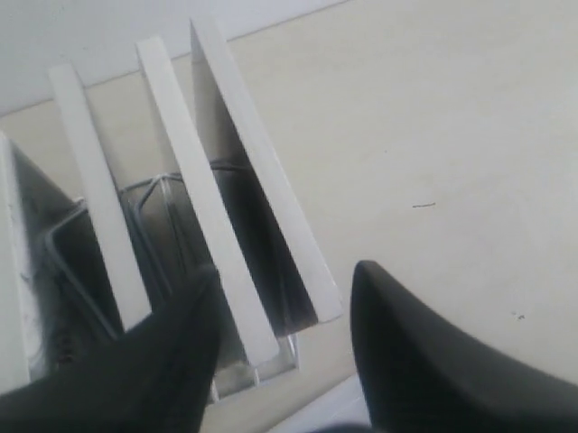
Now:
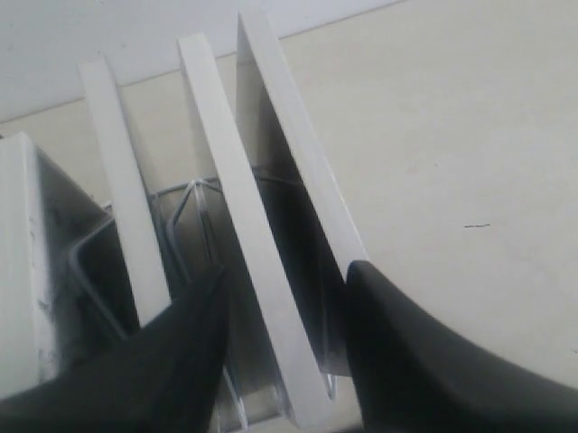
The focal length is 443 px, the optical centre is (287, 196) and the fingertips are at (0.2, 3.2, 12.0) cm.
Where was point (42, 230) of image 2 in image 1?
[21, 215]
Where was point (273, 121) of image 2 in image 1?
[227, 119]
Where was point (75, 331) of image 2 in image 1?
[54, 304]
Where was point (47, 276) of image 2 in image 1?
[27, 254]
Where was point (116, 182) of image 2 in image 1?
[88, 179]
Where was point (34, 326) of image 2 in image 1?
[19, 294]
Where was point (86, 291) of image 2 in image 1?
[62, 270]
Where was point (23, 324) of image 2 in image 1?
[8, 296]
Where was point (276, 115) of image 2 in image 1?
[229, 114]
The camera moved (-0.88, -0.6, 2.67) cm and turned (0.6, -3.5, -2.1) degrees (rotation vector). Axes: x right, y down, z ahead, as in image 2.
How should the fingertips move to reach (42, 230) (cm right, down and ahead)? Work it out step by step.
Match in image 1: (21, 215)
Lens distortion: small
Corrected for the turn = (21, 215) rotated by (-0.6, 3.5, 2.1) degrees = (56, 210)
Shift in y = 210 - 230 = -20 px
Pixels from centre = 210 - 196 = 14 px
Depth = (focal length * move down - pixels from centre * move ahead) / shift = (443 * (-0.6) - 14 * 2.67) / (-20) = (-265.8 - 37.38) / (-20) = -303.18 / (-20) = 15.2 cm
Right of the camera = (x - centre x) * depth / focal length = (42 - 287) * 15.2 / 443 = -8.4 cm
Down from the camera = (y - centre y) * depth / focal length = (230 - 196) * 15.2 / 443 = 1.2 cm
Offset = (right, down, depth) - fingertips = (-8.4, 1.2, 15.2) - (0.2, 3.2, 12.0) = (-8.6, -2.0, 3.2) cm
Between the fingers? no
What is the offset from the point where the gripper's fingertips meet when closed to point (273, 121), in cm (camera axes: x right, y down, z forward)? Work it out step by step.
Match in image 1: (227, 119)
Lens distortion: small, but there's too little parallax to triangulate reliably
Estimated depth ≈ 17.3 cm
Right of the camera = (x - centre x) * depth / focal length = (273 - 287) * 17.3 / 443 = -0.5 cm
Down from the camera = (y - centre y) * depth / focal length = (121 - 196) * 17.3 / 443 = -2.9 cm
Offset = (right, down, depth) - fingertips = (-0.5, -2.9, 17.3) - (0.2, 3.2, 12.0) = (-0.7, -6.1, 5.3) cm
Between the fingers? no
